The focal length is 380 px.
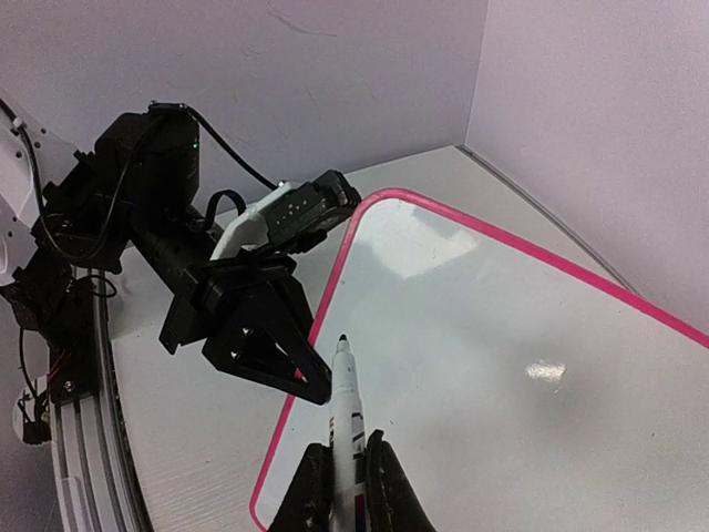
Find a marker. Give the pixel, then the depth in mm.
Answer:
[346, 405], 103 mm

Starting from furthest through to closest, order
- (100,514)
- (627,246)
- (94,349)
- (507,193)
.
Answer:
1. (507,193)
2. (627,246)
3. (94,349)
4. (100,514)

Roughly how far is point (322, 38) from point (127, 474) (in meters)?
0.62

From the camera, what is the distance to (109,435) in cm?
33.4

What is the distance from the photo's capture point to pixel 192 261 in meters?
0.23

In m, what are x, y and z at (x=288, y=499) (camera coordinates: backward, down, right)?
(-0.065, 0.046, -0.011)

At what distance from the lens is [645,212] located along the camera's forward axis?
45.5 cm

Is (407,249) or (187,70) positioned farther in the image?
(187,70)

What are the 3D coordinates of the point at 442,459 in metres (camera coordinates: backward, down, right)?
(-0.193, 0.109, 0.054)

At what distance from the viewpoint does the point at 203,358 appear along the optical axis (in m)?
0.42

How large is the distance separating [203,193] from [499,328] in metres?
0.54

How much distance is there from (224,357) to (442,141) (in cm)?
69.0

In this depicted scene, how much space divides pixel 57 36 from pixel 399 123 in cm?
59.0

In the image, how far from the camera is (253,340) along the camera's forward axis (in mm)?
226

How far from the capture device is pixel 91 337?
0.41 m

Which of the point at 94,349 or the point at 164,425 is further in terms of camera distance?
the point at 94,349

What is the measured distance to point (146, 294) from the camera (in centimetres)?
48.4

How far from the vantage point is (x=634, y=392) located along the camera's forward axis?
5.68 inches
